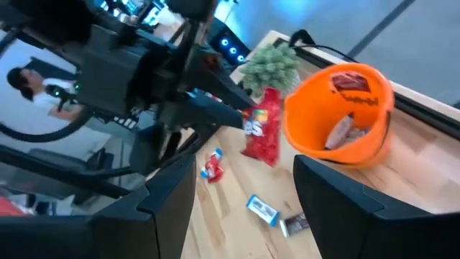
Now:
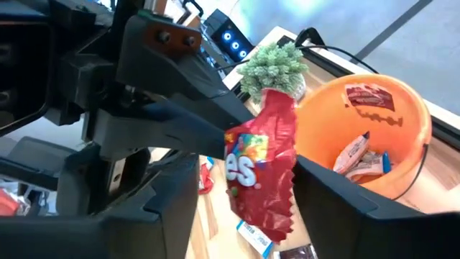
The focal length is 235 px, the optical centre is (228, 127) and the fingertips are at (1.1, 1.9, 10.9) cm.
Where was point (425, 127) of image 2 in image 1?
[389, 99]
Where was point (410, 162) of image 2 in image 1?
[378, 128]
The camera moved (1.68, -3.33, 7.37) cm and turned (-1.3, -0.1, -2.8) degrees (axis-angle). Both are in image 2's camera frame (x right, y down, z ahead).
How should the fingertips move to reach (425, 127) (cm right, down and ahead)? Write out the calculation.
Same point in image 1: (389, 99)
Lens distortion: small
Without the rotation = (389, 99) rotated by (1.3, 0.1, 2.8) degrees = (391, 101)
Disparity in x = 391 − 425 = -34 px
Pixels from centre = 391 − 228 = 163 px
Depth = (focal length × move right − pixels from centre × move ahead) / disparity = (235 × 1.68 − 163 × 7.37) / (-34) = (394.8 − 1201.31) / (-34) = -806.51 / (-34) = 23.7 cm
Right of the camera ≈ 20.2 cm
Down from the camera ≈ 0.0 cm
From the fingertips = (right, down, depth) − fingertips = (20.2, 0.0, 23.7) − (1.1, 1.9, 10.9) = (19.1, -1.9, 12.8) cm
If I closed now, would that point be between the fingertips? no
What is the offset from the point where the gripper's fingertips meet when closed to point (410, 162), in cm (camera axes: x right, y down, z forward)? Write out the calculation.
Same point in image 1: (378, 128)
Lens distortion: small
Without the rotation = (378, 128) rotated by (1.3, 0.1, 2.8) degrees = (378, 130)
Disparity in x = 378 − 410 = -32 px
Pixels from centre = 378 − 228 = 150 px
Depth = (focal length × move right − pixels from centre × move ahead) / disparity = (235 × 1.68 − 150 × 7.37) / (-32) = (394.8 − 1105.5) / (-32) = -710.7 / (-32) = 22.2 cm
Right of the camera ≈ 17.3 cm
Down from the camera ≈ 3.4 cm
From the fingertips = (right, down, depth) − fingertips = (17.3, 3.4, 22.2) − (1.1, 1.9, 10.9) = (16.2, 1.5, 11.3) cm
If I closed now, would that point be between the fingertips? no
